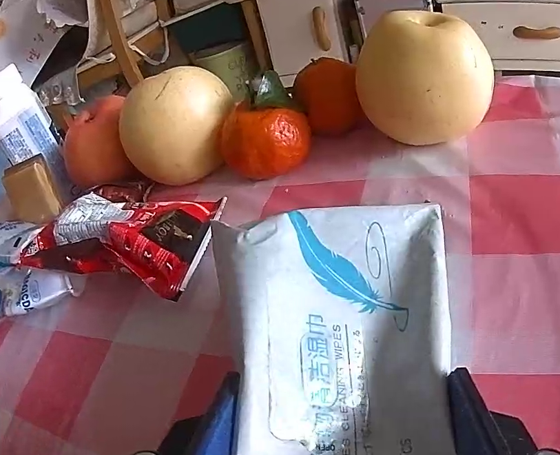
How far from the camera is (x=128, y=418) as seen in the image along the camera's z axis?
160mm

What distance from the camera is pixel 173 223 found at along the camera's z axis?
0.22 meters

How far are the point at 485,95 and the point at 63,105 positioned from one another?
1.55 m

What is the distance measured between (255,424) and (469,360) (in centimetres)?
7.8

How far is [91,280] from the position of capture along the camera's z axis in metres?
0.24

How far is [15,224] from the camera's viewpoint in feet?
0.98

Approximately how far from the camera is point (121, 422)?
0.16 meters

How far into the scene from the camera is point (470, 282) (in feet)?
0.51

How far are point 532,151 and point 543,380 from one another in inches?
5.53

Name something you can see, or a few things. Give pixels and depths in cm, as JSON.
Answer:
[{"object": "fruit", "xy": [422, 76], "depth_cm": 19.8}, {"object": "white wipes pack", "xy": [346, 387], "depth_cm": 11.1}]

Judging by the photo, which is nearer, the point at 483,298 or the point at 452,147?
the point at 483,298

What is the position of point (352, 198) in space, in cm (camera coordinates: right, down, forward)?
(3.7, -1.6, 21.8)

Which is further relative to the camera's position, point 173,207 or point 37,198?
point 37,198

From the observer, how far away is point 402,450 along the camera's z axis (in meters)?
0.10

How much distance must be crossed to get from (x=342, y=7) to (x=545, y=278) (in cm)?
123.6

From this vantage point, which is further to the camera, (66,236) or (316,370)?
(66,236)

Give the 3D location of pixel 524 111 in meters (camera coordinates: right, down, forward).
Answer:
(0.154, -0.080, 0.233)

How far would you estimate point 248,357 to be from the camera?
11.3 centimetres
